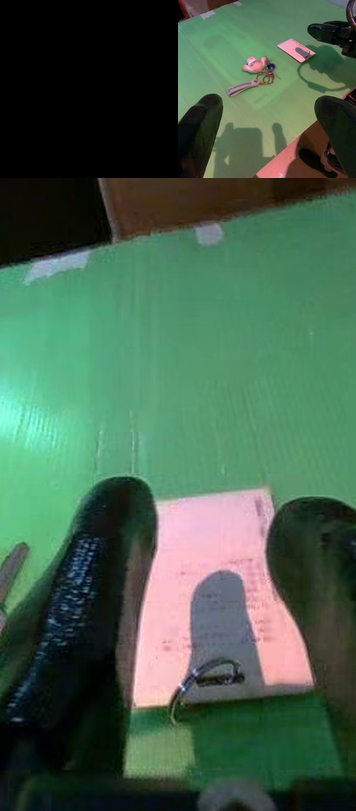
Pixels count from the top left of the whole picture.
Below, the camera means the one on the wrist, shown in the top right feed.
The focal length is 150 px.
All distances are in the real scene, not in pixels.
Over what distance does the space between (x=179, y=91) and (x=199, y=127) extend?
10.87 inches

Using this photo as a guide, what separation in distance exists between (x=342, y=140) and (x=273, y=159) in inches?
8.00

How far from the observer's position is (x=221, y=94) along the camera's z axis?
0.292 metres

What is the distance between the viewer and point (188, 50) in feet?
1.201

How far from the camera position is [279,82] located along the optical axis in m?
0.312

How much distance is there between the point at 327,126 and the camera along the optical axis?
0.291 feet

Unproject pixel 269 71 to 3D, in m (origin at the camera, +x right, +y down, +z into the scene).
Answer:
(0.004, -0.036, 0.320)

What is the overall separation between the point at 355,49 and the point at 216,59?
27.8cm

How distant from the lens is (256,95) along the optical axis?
29.1cm

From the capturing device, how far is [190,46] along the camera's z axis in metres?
0.377

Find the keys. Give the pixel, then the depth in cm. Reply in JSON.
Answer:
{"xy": [257, 72], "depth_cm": 31.7}

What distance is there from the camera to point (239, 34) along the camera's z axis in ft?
1.339

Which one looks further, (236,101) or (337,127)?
(236,101)

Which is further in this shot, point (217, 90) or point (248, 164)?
point (217, 90)

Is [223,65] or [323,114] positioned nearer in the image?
[323,114]

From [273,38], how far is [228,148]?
0.292 meters

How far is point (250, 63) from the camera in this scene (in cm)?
30.9

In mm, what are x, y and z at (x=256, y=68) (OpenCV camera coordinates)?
(-22, -41, 308)
